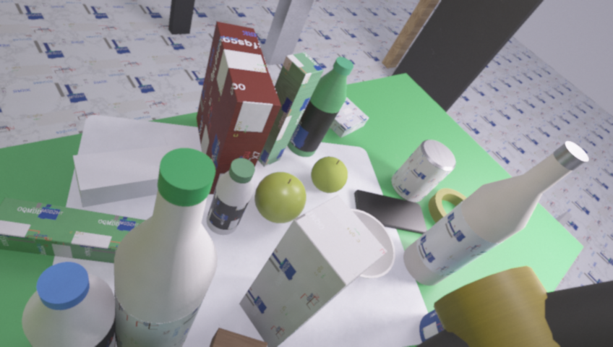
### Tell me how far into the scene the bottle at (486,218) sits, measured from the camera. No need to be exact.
0.48 metres.

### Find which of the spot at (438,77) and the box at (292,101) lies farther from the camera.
The spot at (438,77).

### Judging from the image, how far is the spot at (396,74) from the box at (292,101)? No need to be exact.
2.04 metres.

